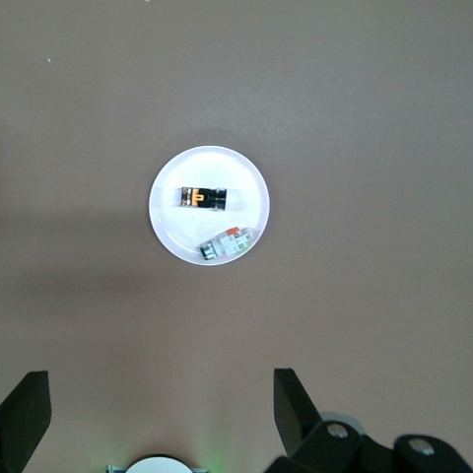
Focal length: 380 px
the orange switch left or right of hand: right
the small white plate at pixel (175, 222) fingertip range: 45 cm
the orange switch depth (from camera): 57 cm
